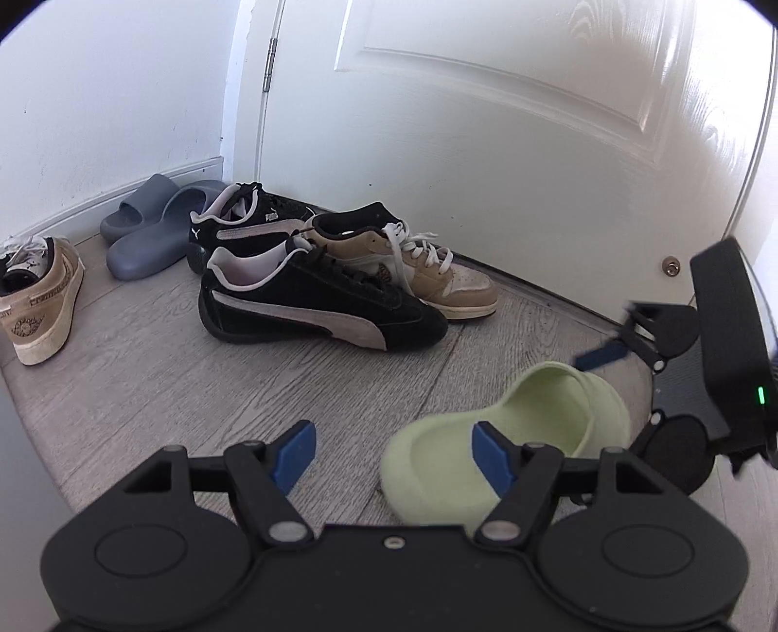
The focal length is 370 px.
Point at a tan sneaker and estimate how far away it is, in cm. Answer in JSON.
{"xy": [374, 242], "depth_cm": 35.9}
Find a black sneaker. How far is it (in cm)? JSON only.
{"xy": [290, 290], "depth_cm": 29.9}
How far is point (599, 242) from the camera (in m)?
0.45
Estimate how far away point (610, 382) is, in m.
0.40
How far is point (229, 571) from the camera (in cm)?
4.6
